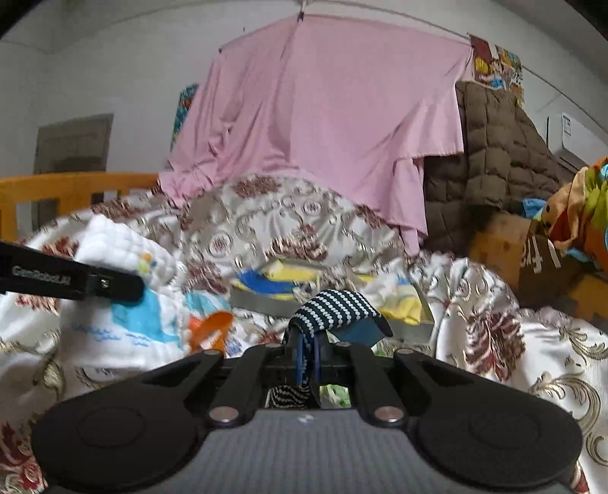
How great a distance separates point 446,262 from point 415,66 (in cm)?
101.6

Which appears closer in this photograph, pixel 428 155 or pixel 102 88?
pixel 428 155

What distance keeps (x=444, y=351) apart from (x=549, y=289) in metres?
0.283

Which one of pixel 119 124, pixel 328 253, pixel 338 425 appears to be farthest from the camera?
pixel 119 124

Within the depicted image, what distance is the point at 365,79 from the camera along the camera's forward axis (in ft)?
3.491

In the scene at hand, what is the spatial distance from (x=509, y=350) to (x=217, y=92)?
1.424m

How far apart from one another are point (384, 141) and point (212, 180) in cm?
73.8

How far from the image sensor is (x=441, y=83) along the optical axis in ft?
2.767

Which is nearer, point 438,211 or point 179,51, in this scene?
point 438,211

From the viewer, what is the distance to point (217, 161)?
1116 millimetres

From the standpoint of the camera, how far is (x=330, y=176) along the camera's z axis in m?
1.131

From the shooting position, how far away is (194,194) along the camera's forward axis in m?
0.926

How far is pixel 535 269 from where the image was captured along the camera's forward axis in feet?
1.385

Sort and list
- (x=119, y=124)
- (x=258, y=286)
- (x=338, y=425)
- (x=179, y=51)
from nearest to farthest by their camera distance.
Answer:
(x=338, y=425), (x=258, y=286), (x=179, y=51), (x=119, y=124)

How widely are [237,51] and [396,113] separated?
2.742 feet

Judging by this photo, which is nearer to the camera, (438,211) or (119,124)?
(438,211)

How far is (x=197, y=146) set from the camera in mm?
1155

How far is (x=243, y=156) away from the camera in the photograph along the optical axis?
1.146 metres

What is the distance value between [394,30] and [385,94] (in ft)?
1.406

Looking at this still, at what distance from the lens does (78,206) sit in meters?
0.541

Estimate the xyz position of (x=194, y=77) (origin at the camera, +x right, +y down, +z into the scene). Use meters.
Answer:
(-0.583, -0.966, 1.139)

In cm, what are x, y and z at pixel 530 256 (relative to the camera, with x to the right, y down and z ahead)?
(44.9, -1.6, 43.9)

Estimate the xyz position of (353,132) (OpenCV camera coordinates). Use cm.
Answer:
(19.6, -56.7, 111.4)
